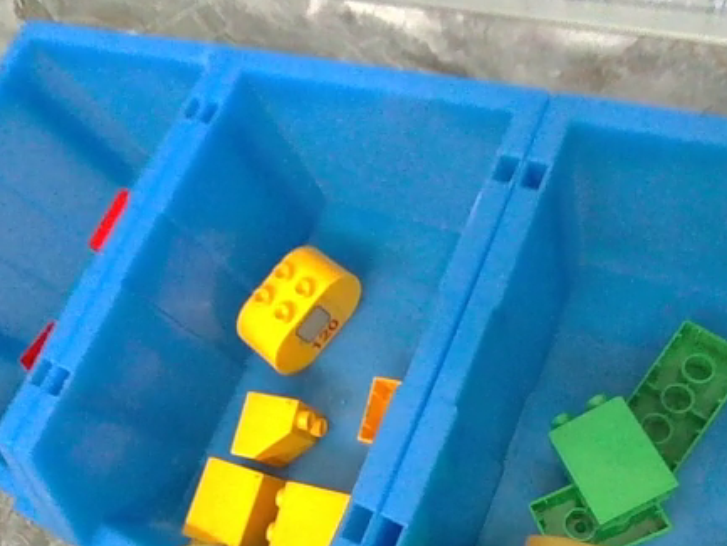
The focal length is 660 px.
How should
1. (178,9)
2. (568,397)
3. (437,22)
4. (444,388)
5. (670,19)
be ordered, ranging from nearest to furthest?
(444,388), (568,397), (670,19), (437,22), (178,9)

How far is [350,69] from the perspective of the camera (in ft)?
0.943

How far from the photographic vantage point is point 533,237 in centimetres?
23.7

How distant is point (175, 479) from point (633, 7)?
0.383m

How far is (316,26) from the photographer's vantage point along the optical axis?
47.6cm

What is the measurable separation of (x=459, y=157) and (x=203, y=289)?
137 millimetres

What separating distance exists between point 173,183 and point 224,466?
0.134m

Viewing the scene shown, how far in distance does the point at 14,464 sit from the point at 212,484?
0.283 ft

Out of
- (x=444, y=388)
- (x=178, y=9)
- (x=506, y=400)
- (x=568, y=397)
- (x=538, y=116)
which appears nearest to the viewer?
(x=444, y=388)

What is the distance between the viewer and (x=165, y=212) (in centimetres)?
29.1

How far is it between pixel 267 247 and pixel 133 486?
0.458ft

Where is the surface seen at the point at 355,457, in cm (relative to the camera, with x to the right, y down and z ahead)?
(-0.4, 9.3, 32.5)

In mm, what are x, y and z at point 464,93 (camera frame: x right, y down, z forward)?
(40, -70, 263)

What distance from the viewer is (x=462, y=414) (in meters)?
0.217

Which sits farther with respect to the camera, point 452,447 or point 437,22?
point 437,22

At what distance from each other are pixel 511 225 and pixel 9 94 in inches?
11.88

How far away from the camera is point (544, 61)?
40.2cm

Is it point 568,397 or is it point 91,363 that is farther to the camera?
point 568,397

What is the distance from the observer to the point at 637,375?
0.298 metres

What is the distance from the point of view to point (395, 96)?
27.6cm

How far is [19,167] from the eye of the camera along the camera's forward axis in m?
0.392

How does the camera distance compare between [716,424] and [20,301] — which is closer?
[716,424]

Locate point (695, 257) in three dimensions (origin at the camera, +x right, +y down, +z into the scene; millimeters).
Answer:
(142, -6, 279)
